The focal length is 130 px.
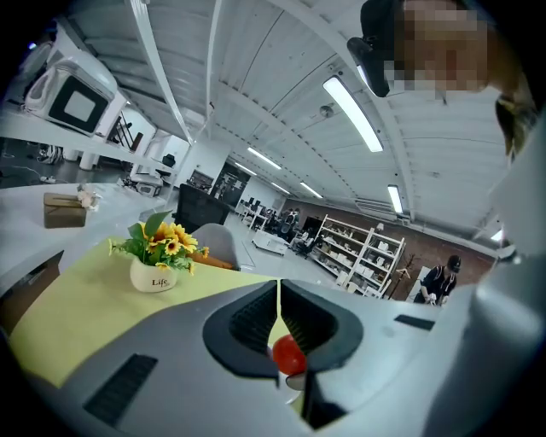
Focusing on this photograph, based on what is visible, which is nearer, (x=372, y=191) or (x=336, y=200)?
(x=372, y=191)

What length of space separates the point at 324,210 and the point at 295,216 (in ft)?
4.283

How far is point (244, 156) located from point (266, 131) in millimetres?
1856

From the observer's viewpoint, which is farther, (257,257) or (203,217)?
(257,257)

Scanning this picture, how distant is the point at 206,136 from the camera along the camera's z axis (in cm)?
401.3

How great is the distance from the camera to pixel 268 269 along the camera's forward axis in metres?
2.543

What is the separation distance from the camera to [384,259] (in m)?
3.124

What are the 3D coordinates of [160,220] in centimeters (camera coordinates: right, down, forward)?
(-22.9, 0.6, 21.0)

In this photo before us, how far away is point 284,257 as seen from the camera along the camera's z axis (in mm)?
3741

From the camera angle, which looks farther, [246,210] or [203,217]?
[246,210]

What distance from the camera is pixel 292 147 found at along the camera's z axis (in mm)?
3236

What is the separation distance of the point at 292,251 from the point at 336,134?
3.955 metres

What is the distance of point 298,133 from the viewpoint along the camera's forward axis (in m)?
2.636

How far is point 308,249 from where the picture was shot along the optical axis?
15.473ft

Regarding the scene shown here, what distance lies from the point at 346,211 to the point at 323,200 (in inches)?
39.74

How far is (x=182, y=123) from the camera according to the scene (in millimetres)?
856

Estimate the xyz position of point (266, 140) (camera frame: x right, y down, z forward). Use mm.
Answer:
(-240, -2307, 3504)
